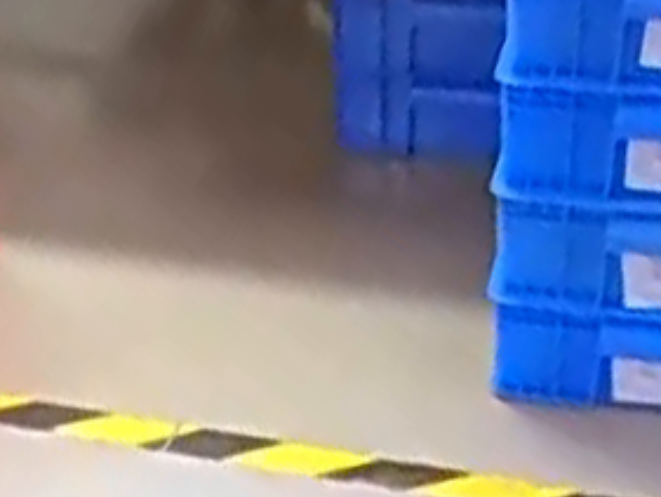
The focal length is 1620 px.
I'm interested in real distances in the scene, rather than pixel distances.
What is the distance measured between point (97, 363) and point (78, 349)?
2.3 cm

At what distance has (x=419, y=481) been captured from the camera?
1335 mm

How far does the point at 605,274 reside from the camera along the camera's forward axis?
1.340 m

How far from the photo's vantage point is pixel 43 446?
4.541 feet

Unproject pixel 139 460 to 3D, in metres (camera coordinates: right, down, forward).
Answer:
(-0.161, 0.180, 1.373)

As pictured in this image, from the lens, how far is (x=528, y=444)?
4.768ft

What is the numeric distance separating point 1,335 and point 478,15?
588 millimetres

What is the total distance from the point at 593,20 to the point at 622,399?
0.359m

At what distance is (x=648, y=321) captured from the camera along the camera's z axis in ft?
4.469

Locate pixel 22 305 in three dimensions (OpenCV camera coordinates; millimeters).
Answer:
(-297, 55, 1551)

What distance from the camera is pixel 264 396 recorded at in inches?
59.09

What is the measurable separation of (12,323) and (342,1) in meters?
0.488

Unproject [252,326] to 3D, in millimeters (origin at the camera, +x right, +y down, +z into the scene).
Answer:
(-72, 72, 1504)

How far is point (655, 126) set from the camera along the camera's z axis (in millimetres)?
1265

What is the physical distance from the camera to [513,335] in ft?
4.590

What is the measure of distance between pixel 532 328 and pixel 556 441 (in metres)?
0.114

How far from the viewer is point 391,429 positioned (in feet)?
4.838
